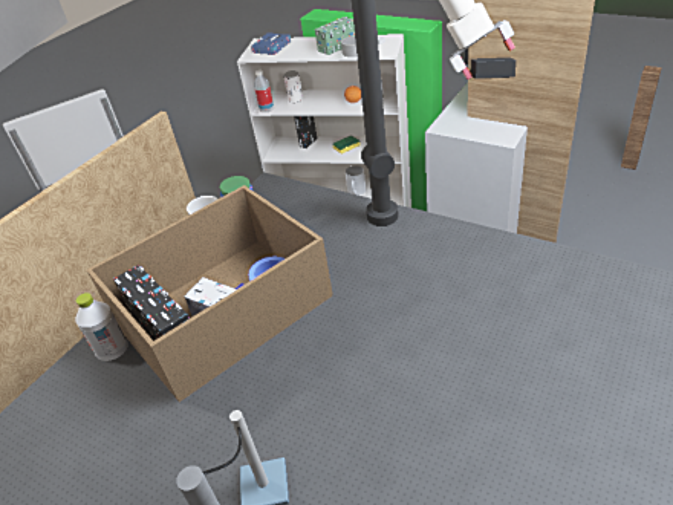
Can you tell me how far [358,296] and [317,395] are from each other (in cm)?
27.5

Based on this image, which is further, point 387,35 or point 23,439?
point 387,35

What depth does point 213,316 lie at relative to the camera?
1.14 meters

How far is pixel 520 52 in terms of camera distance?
2229 millimetres

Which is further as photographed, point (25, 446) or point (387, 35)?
point (387, 35)

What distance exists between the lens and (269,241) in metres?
1.47

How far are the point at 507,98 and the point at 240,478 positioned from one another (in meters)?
1.88

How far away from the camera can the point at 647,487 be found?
37.11 inches

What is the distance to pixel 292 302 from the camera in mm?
1277

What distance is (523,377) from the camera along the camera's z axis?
3.705ft

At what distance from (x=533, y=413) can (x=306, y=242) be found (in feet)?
1.89

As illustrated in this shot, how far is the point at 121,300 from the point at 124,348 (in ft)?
0.36

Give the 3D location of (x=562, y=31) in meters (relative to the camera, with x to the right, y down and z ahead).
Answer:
(0.809, -0.793, 2.103)

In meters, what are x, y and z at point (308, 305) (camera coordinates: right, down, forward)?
(-0.062, 0.117, 1.316)

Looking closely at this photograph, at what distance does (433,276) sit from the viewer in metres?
1.37

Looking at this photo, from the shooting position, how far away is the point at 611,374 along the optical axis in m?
1.11
